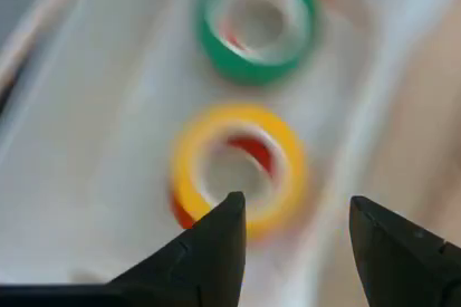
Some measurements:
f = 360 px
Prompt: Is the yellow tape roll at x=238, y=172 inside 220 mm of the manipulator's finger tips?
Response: Yes

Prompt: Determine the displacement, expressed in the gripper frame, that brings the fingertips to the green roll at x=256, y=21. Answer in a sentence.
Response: The arm brings its fingertips to the green roll at x=256, y=21 by translating the gripper 18 mm to the left, 52 mm up and 159 mm forward.

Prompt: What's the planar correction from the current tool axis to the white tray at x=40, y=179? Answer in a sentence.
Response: The sideways and vertical offset from the gripper's axis to the white tray at x=40, y=179 is 151 mm to the left and 39 mm down.

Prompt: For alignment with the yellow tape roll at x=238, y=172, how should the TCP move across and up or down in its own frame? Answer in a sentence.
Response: The sideways and vertical offset from the gripper's axis to the yellow tape roll at x=238, y=172 is 29 mm to the left and 39 mm down.

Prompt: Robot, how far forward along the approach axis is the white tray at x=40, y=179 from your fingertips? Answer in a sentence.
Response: In the pointing direction, the distance still to close between the jaws and the white tray at x=40, y=179 is 106 mm.

